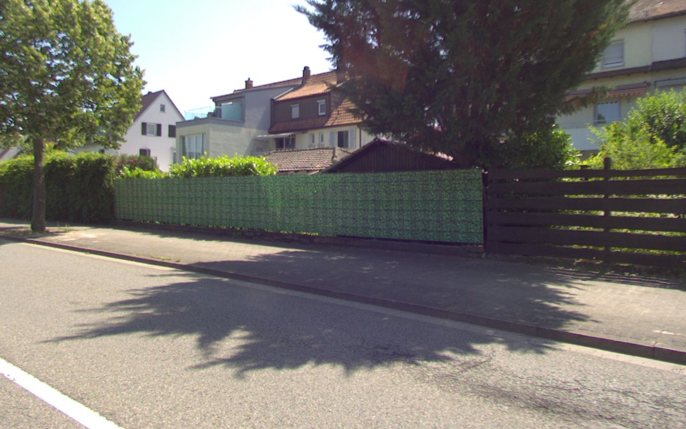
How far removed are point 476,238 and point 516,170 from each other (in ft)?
4.76

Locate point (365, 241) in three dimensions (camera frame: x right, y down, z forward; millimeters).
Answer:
(499, 576, 11593)

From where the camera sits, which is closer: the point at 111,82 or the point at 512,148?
the point at 512,148

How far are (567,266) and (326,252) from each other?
4.94 meters

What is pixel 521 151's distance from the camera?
9977 millimetres

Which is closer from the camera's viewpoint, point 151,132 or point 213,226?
point 213,226

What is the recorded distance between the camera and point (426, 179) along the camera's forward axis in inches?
416

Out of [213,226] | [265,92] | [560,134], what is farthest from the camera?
[265,92]

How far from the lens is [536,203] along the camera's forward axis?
923 centimetres

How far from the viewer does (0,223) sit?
20.2 metres

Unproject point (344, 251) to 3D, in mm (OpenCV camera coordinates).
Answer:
(26, 799, 11660)

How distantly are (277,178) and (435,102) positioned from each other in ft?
19.1

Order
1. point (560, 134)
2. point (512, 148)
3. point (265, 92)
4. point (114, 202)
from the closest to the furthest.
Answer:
point (512, 148)
point (560, 134)
point (114, 202)
point (265, 92)

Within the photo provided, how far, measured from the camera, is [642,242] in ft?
27.1

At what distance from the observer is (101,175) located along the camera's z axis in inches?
729

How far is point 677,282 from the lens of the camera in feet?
25.8

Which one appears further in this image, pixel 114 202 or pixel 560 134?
pixel 114 202

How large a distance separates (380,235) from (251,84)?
3985cm

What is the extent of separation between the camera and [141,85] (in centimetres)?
1671

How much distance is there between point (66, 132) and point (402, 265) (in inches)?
548

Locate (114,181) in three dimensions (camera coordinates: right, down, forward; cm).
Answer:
(-829, -113, 1820)

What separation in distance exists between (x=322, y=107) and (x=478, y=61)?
3284cm

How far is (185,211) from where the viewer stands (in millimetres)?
15728
